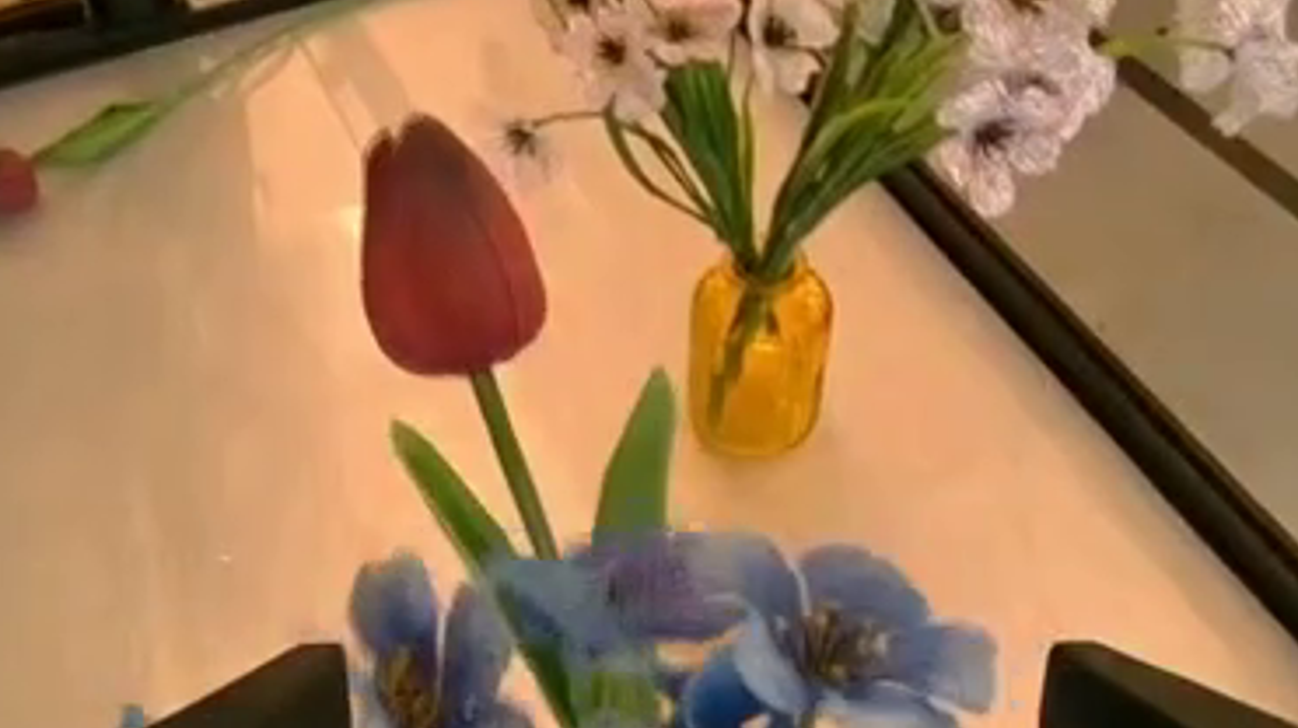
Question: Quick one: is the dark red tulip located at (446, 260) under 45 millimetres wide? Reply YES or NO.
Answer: YES

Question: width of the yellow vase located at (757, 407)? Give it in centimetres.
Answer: 5.8 centimetres

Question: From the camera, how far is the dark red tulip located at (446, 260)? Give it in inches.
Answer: 8.1 inches

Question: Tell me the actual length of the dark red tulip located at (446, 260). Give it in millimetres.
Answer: 43 millimetres

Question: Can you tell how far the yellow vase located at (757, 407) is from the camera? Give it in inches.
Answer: 20.2 inches

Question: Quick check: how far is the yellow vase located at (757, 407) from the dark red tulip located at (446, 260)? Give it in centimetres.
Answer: 32.2 centimetres

